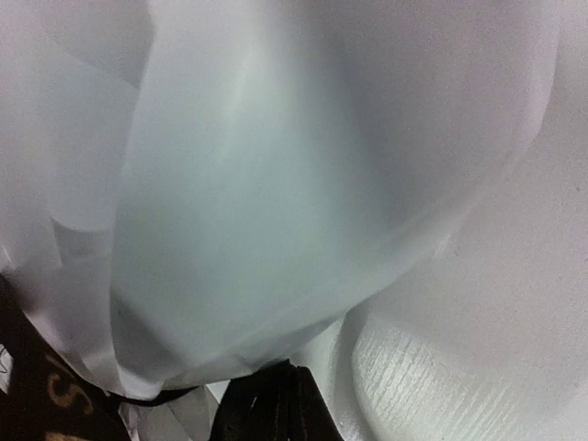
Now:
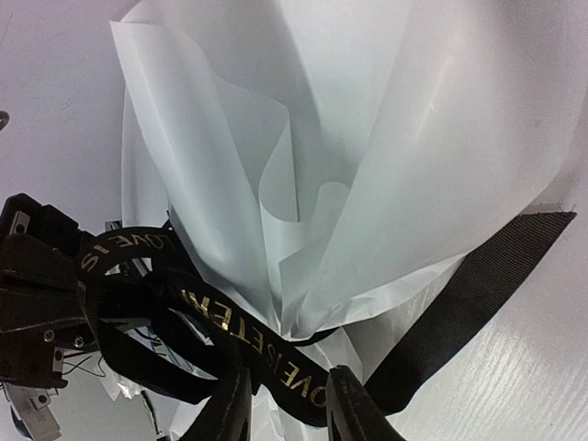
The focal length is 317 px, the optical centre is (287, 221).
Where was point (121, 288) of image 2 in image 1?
moved
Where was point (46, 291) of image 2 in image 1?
moved
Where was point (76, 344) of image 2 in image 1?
moved
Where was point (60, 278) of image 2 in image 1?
moved
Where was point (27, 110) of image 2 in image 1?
out of view
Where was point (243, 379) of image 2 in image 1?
on the gripper
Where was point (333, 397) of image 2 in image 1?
on the gripper
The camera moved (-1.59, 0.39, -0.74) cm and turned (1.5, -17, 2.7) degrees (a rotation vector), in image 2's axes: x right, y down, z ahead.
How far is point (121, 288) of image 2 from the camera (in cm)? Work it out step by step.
Match in image 1: it moved, so can't triangulate
Depth by eye ≈ 11.2 cm
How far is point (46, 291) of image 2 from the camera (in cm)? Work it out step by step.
Match in image 1: it moved, so can't triangulate
Depth by eye ≈ 10.8 cm
